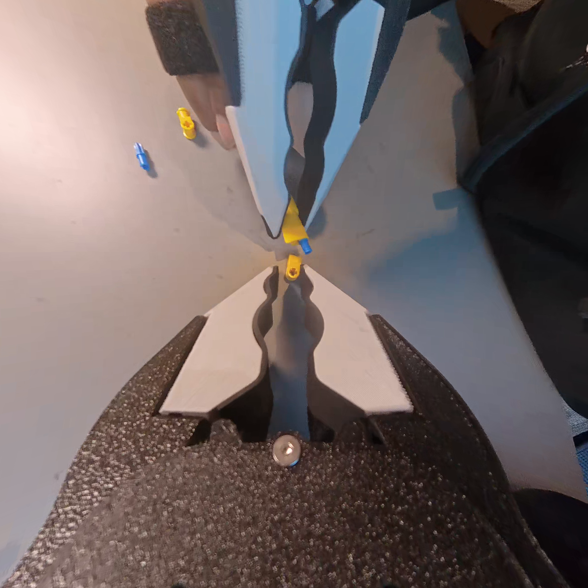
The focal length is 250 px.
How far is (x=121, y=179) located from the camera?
0.146m

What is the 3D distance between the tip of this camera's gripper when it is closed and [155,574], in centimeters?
13.0

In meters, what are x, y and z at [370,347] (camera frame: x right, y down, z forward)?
(0.026, 0.018, 0.082)

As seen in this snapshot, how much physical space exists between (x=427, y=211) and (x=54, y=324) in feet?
0.805

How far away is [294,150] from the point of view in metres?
0.176

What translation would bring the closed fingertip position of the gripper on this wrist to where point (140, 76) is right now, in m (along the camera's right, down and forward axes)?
(-0.098, -0.124, 0.005)

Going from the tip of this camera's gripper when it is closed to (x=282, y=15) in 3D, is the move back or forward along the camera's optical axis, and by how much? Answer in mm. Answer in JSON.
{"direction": "back", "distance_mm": 66}

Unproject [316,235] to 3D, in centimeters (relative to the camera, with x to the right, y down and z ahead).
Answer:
(1.5, -3.9, 16.6)

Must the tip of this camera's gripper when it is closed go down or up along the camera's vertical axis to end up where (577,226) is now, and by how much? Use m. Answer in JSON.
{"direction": "up", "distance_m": 0.023}

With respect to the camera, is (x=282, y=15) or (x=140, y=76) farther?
(x=140, y=76)

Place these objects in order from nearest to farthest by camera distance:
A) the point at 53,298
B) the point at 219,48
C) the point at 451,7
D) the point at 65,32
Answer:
the point at 219,48 → the point at 53,298 → the point at 65,32 → the point at 451,7

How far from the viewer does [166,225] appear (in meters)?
0.147

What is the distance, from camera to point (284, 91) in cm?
10.0

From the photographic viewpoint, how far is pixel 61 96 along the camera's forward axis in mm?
146

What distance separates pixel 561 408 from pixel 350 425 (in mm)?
225

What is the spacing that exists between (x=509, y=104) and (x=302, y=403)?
0.804 ft

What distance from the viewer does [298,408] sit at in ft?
0.480

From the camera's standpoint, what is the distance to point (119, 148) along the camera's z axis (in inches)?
5.85

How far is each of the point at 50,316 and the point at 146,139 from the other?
4.56 inches

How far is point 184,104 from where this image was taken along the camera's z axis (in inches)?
6.33

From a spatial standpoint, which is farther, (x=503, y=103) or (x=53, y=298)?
(x=503, y=103)

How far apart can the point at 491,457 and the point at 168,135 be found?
20.9cm

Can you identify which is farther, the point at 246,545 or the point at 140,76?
the point at 140,76

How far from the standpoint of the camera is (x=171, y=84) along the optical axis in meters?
0.161

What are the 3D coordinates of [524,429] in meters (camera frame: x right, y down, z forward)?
(0.161, 0.095, 0.173)

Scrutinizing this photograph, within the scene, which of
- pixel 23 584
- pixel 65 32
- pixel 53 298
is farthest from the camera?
pixel 65 32

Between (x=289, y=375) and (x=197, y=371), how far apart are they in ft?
0.272
